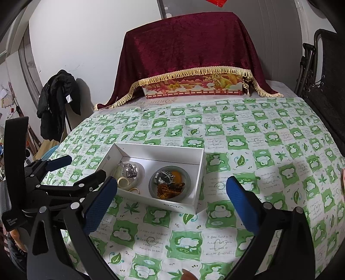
What distance separates the spot at 70,103 from the camera in cm?
About 81.7 cm.

Say the depth of the grey-green dish at pixel 188,178. (in cm)
About 20.6 cm.

Is the white box at pixel 200,170 less than 40 cm out from the lens? True or false?
True.

Which one is less deep in the scene, the spot at 89,120 or the spot at 270,116?
The spot at 270,116.

Depth estimate for the spot at 149,136, please. (in cm)
About 32.5 cm.

How far does the camera sit from the spot at 223,177 in cm?
About 20.2 cm.

